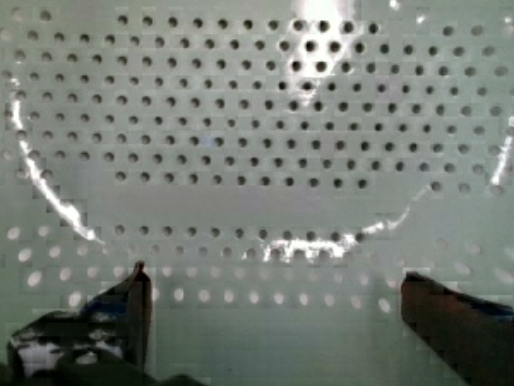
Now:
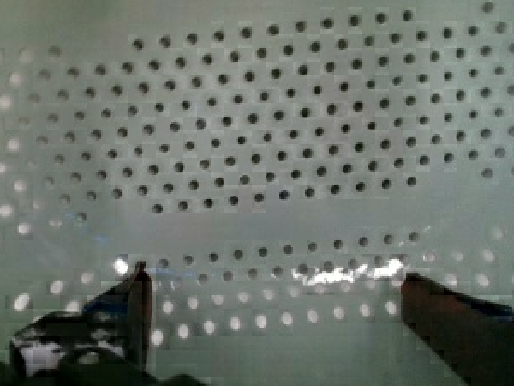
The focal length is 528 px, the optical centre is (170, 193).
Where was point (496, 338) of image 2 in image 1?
on the gripper
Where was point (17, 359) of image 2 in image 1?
on the gripper
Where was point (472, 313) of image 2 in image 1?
on the gripper
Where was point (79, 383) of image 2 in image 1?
on the gripper
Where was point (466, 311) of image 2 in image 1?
on the gripper
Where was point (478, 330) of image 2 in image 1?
on the gripper
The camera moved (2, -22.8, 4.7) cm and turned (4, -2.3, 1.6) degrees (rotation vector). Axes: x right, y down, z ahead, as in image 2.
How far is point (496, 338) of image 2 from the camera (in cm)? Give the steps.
In image 1: it moves with the camera, so can't triangulate
Depth ≈ 12.4 cm
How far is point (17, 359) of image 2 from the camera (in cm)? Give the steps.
In image 1: it moves with the camera, so can't triangulate
Depth ≈ 10.7 cm
